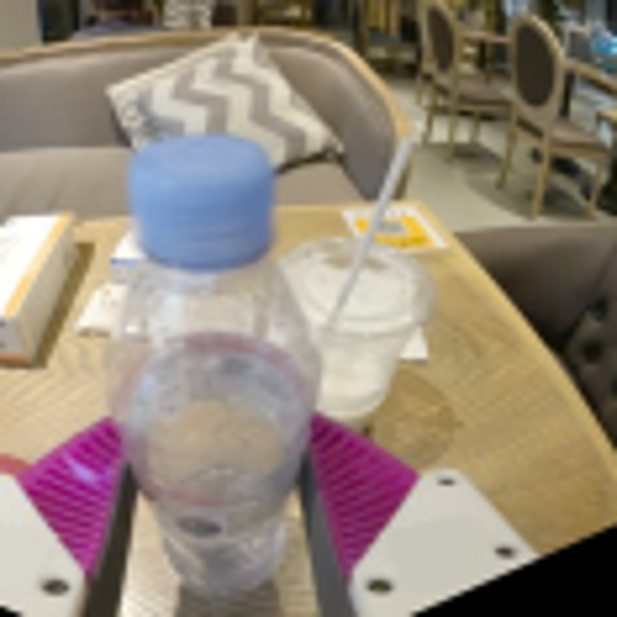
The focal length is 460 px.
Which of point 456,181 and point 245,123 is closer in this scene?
point 245,123

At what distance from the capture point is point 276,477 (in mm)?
111

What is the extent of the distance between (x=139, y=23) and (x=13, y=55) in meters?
0.491

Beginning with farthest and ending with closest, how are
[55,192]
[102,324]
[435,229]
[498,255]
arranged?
[55,192], [498,255], [435,229], [102,324]

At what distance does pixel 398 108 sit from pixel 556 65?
1.328 meters

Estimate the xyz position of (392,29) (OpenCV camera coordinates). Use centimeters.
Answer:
(134.7, -376.6, 549.4)

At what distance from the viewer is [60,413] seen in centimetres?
28.3

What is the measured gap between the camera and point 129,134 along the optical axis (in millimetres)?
1159

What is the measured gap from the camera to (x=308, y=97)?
119.8 cm

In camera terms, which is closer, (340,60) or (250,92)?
(250,92)

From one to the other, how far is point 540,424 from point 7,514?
1.104 feet

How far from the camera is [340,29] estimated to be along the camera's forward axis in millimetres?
5402

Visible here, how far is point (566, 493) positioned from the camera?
0.848 ft

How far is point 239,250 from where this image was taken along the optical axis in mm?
80

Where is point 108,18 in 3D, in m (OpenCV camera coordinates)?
(-0.678, -1.017, 1.276)

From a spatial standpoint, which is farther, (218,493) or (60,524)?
(218,493)

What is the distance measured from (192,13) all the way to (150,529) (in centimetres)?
340.2

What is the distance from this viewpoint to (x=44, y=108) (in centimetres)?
115.0

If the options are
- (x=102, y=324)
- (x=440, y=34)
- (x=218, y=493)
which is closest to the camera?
(x=218, y=493)

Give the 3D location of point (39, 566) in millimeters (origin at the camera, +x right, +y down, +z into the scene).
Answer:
(-46, 51, 65)

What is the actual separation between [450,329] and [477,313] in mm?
40

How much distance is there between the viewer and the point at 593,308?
70.0 cm

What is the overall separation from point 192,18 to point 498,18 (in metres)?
5.187
